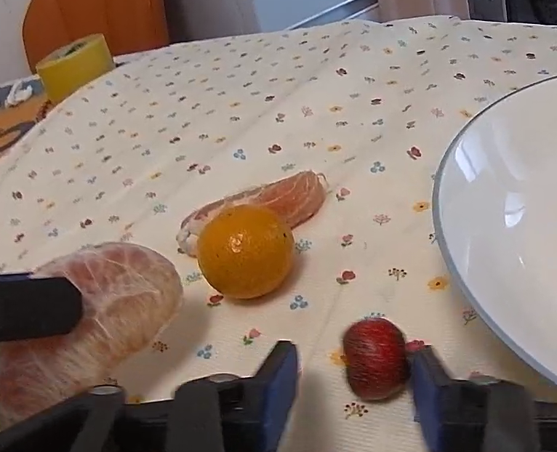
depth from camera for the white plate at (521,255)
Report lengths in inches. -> 7.1 inches
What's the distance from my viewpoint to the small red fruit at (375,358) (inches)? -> 6.1 inches
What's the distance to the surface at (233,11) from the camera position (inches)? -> 38.7 inches
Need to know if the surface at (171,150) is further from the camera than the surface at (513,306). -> yes
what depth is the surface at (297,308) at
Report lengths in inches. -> 8.3 inches
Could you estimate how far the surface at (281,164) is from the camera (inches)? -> 11.8 inches
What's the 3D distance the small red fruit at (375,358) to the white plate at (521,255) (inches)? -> 2.7 inches
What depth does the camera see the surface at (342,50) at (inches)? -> 15.7 inches
